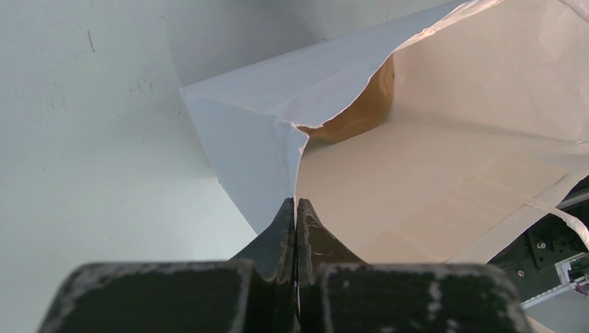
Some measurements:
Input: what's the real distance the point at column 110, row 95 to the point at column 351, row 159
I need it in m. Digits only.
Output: 0.282
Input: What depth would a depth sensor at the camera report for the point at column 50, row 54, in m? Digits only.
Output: 0.353
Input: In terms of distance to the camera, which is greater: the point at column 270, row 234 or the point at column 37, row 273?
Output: point at column 37, row 273
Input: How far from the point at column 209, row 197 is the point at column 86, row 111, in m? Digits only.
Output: 0.167
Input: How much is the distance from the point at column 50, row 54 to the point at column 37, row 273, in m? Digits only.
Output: 0.238
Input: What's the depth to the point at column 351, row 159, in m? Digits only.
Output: 0.335
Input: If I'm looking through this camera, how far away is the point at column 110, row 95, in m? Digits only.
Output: 0.363
